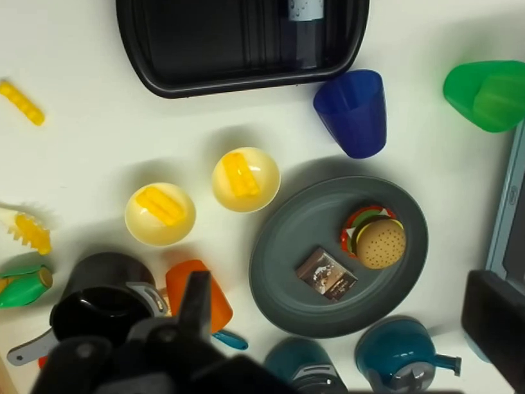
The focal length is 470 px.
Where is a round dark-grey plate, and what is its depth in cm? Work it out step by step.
Location: (304, 225)
Edges: (254, 298), (422, 214)
Size in the image = √((422 - 254)² + (298 - 214)²) = 188 px
Real size ≈ 25.0 cm
Distance = focal length × real size / size in the image = 470 × 25.0 / 188 = 62.5 cm
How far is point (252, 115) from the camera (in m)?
0.55
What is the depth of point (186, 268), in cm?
59.5
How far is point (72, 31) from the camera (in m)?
0.47
